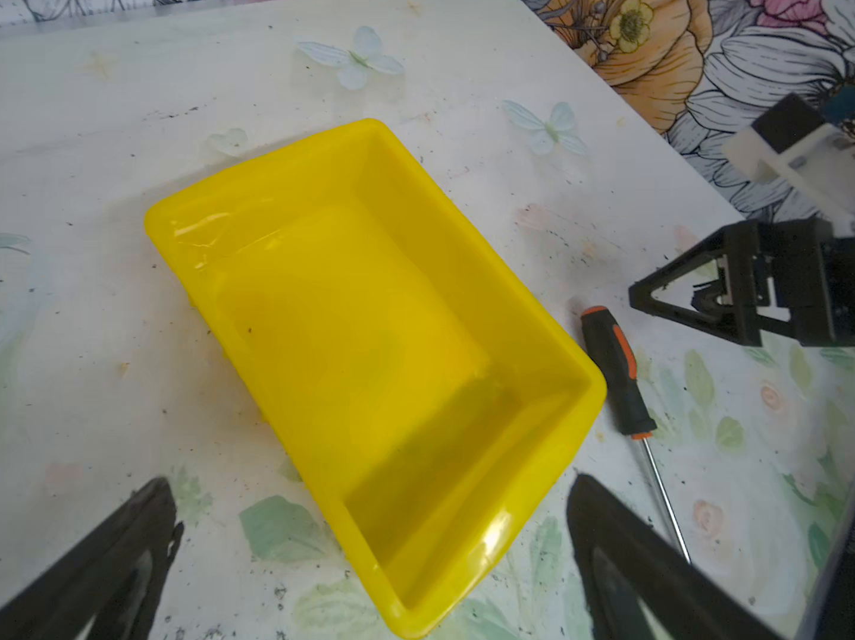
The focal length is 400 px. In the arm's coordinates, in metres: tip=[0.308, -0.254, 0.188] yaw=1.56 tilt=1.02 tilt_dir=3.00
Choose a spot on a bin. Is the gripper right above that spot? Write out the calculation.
Bin: pixel (262, 166)
Going straight down, the gripper lands at: (321, 521)
Gap right in the picture ≈ -0.052 m
Gap up in the picture ≈ 0.185 m
Picture right, in the arm's axes = (cos(yaw), sin(yaw)) = (cos(1.56), sin(1.56)) = (0.011, 1.000)
Picture up, in the arm's axes = (-sin(yaw), cos(yaw)) = (-1.000, 0.011)
Move = gap right × picture right + gap up × picture up = -0.052 × (0.011, 1.000) + 0.185 × (-1.000, 0.011) = (-0.186, -0.050) m
Target = tip + move = (0.308, -0.254) + (-0.186, -0.050) = (0.122, -0.304) m
Distance to move = √((-0.186)² + (-0.050)²) = 0.193 m
Lined up (within 0.02 m)? 0.193 ≥ 0.02, so no
